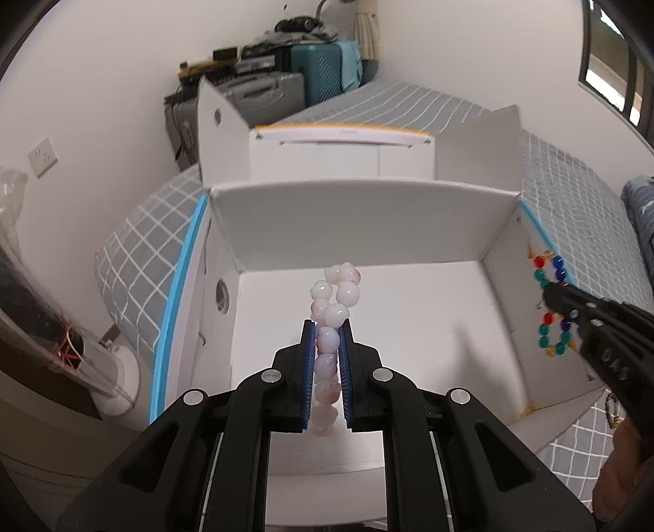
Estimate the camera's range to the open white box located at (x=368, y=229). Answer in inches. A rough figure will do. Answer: Its depth is about 10 in.
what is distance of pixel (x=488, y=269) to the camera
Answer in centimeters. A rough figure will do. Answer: It's 29 cm away.
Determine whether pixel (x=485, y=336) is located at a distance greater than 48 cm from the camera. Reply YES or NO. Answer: NO
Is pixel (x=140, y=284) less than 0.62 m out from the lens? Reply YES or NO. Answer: YES
